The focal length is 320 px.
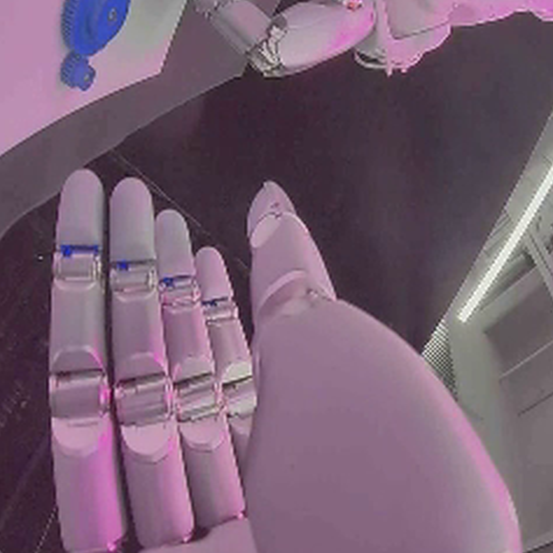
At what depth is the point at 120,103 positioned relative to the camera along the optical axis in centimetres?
30.8

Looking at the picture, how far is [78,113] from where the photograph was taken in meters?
0.244

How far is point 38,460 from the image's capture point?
1.706ft

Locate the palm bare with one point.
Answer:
(197, 393)

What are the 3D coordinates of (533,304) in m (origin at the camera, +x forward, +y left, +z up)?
(2.306, -2.356, -0.144)

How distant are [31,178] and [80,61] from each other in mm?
92

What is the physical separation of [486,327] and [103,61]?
3.140 metres

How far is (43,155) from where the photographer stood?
0.736 ft

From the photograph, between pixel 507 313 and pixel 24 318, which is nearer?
pixel 24 318

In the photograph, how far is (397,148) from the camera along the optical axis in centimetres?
89.7

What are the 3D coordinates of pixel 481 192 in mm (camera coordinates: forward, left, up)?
(952, -709, 254)

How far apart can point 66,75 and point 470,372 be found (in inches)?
86.33

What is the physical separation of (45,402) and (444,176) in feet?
3.998

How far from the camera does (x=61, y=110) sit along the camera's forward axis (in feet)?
0.716

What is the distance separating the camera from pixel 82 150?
0.936 ft

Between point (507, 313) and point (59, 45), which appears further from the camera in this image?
point (507, 313)

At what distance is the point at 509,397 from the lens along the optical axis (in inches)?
83.28

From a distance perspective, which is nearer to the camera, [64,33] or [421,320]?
[64,33]
